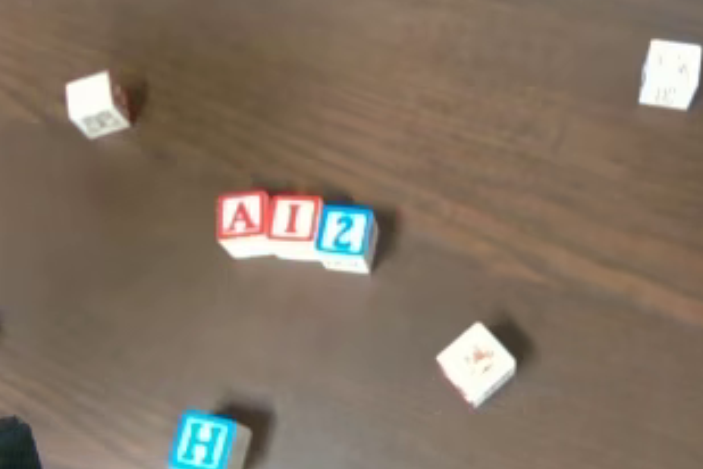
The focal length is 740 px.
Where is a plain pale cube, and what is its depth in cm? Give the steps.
Pixel: (672, 67)
Opposite edges: (667, 105), (675, 42)
Size in the image = √((675 - 667)² + (105 - 42)²) = 64 px
Actual size ≈ 3.9 cm
Distance from the camera = focal length × actual size / size in the image = 740 × 3.9 / 64 = 45.1 cm
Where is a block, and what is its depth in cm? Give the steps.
Pixel: (478, 365)
Opposite edges: (454, 342), (499, 387)
Size in the image = √((499 - 454)² + (387 - 342)²) = 64 px
Actual size ≈ 3.3 cm
Distance from the camera = focal length × actual size / size in the image = 740 × 3.3 / 64 = 38.2 cm
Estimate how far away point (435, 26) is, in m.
0.519
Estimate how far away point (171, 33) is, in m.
0.548
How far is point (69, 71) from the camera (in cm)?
54.6
